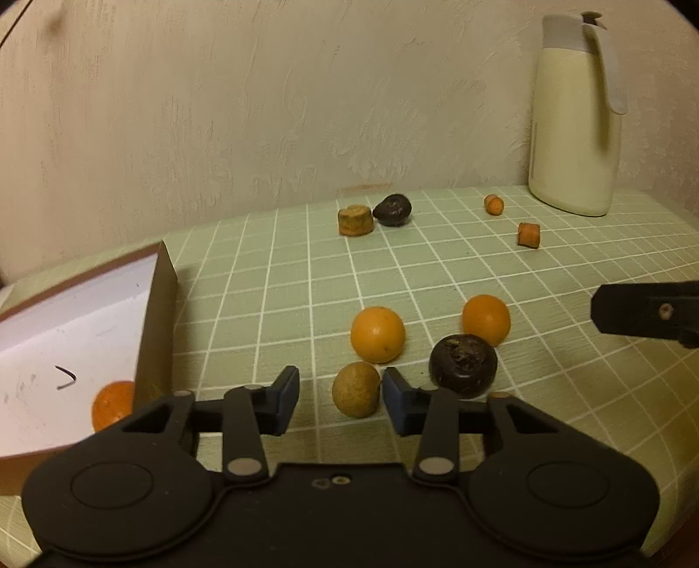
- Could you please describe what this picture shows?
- A black gripper is positioned in front of round orange, tan and dark items on a green checked tablecloth, with an open box on the left and a pale pitcher at the back.
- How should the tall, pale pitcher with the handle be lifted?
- Upright, by its handle
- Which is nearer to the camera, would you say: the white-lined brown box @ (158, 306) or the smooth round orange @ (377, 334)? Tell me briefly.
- The smooth round orange.
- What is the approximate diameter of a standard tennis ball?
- About 6.7 centimetres
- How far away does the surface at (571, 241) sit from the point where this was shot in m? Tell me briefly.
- 0.283 meters.
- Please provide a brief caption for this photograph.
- Gripper above scattered produce on a table
